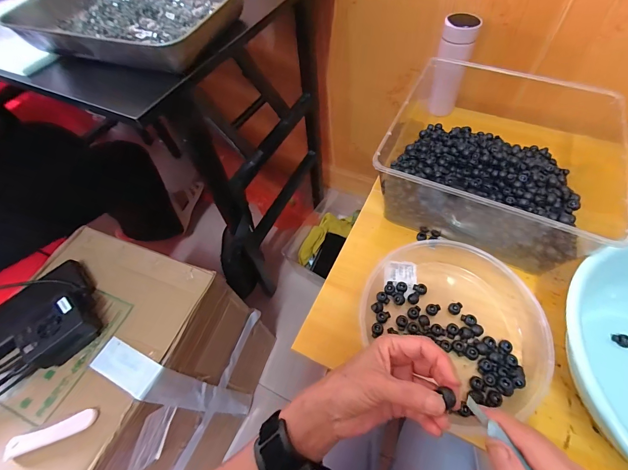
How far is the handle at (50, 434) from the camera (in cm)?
37.6
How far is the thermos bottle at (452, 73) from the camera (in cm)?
61.3
